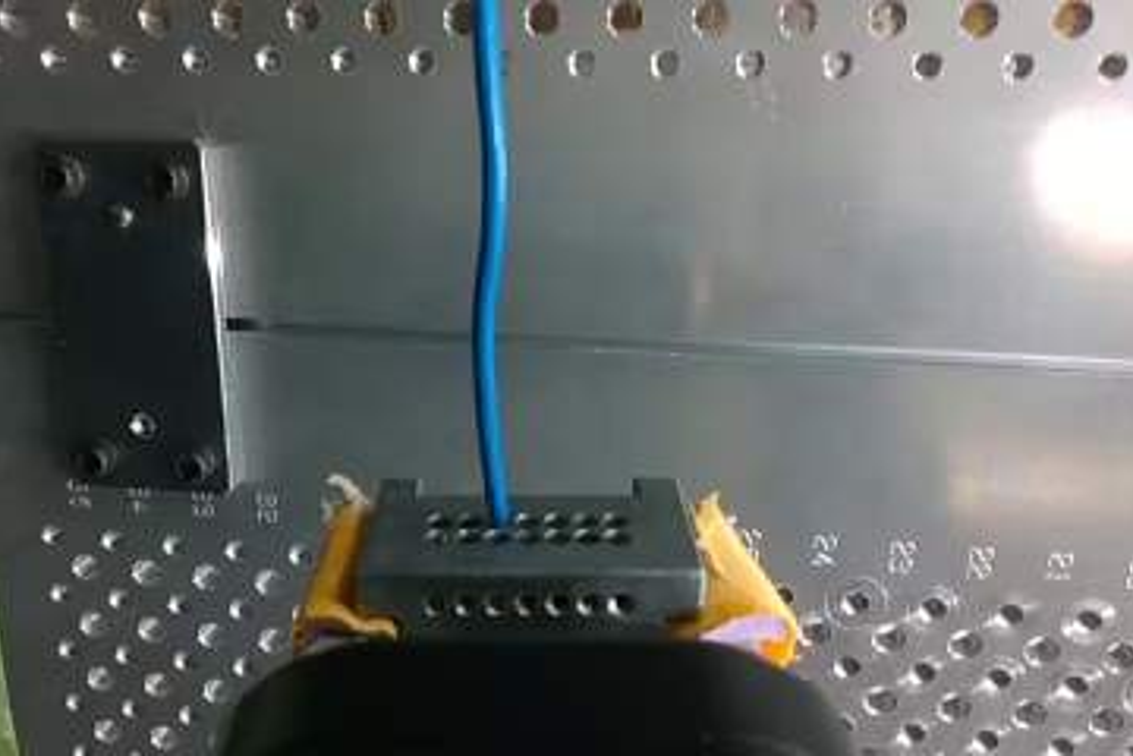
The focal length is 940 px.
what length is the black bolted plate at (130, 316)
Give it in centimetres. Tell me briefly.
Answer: My estimate is 10 cm.
